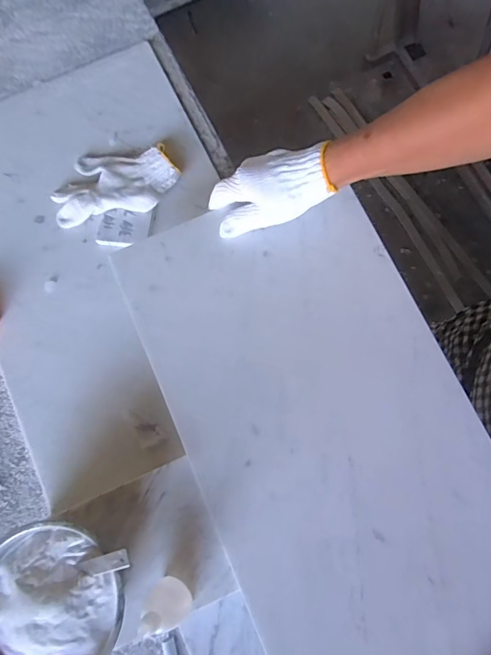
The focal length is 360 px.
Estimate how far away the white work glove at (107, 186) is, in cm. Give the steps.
Opposite edges: (50, 197), (180, 170)
Physical span: about 19.7 cm
Span in pixels = sqrt((180 - 50)^2 + (197 - 170)^2) = 133 px
Distance = focal length * physical span / span in pixels = 360 * 19.7 / 133 = 53.3 cm
